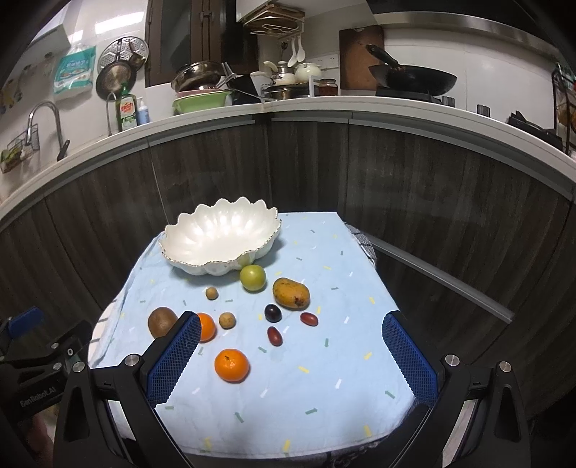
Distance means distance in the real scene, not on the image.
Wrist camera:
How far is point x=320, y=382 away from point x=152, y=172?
Close to 699mm.
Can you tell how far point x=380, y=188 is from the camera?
About 524mm.
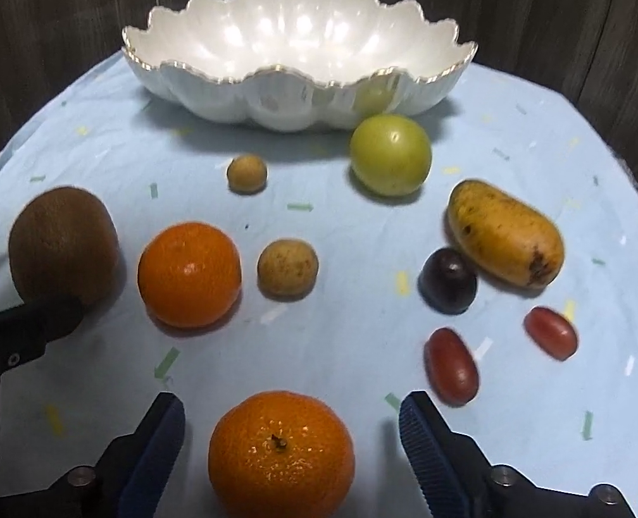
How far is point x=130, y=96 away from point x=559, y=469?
Close to 400mm.
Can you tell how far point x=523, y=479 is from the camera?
About 68mm.
